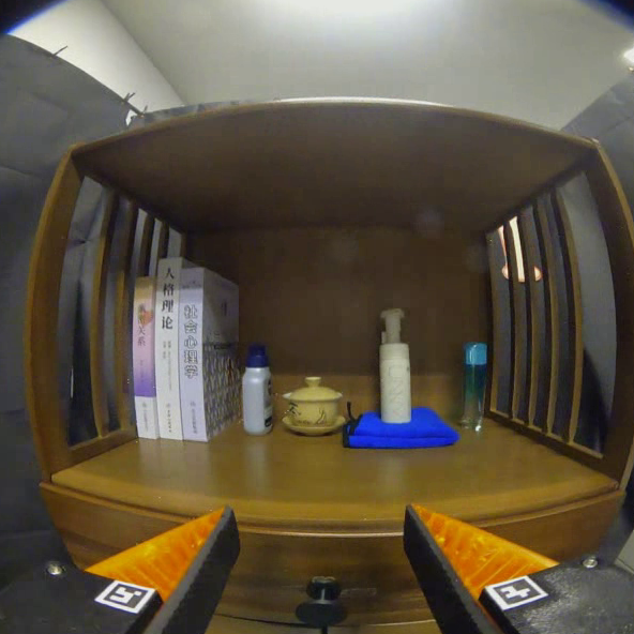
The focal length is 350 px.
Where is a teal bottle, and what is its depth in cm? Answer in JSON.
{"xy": [472, 382], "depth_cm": 46.5}
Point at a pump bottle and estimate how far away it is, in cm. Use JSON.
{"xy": [394, 370], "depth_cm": 47.7}
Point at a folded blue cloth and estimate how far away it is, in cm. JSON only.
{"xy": [402, 431], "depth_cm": 41.1}
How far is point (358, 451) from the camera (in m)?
0.397
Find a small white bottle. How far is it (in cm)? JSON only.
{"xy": [258, 392], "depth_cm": 45.2}
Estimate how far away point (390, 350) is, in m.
0.480
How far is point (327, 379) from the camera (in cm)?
56.9
